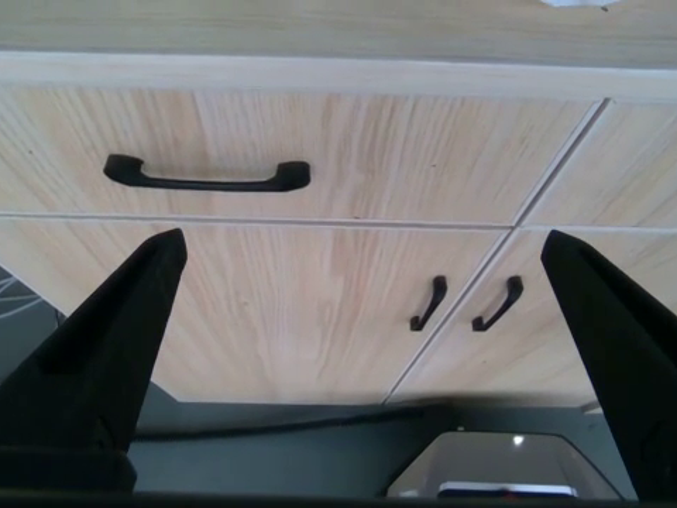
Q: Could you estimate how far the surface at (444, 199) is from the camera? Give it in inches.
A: 13.0 inches
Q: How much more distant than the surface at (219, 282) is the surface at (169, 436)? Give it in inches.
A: 19.1 inches
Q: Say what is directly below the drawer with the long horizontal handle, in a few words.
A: A cabinet door
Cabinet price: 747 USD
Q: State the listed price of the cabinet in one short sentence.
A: The cabinet is priced at 747 USD.
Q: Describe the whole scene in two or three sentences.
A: A pale wood-grain cabinet with black handles is seen from above, with drawer fronts over doors. Two dark gripper fingers reach in from the left and right sides. A grey, boxy object with a shiny surface is at the bottom of the view, above a dark grey floor.
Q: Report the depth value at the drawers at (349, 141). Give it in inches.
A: 11.0 inches
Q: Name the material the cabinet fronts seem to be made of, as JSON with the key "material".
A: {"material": "wood or wood-look laminate"}
